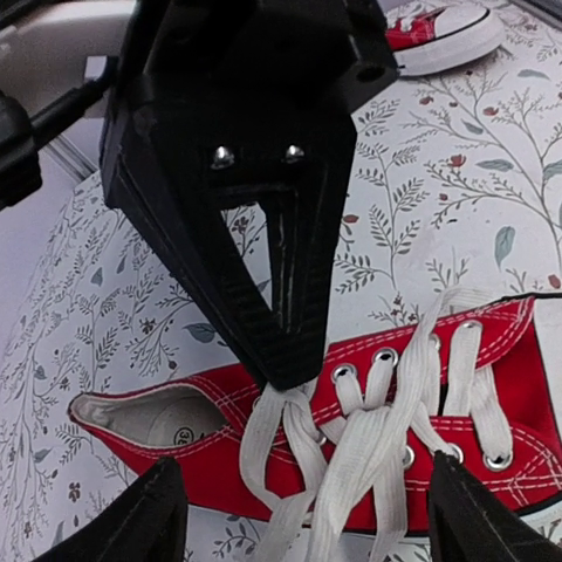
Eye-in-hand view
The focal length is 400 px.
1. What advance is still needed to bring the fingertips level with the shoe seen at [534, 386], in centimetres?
2.5 centimetres
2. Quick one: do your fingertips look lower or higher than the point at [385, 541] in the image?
higher
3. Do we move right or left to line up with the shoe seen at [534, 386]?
right
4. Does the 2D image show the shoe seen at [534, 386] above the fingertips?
yes
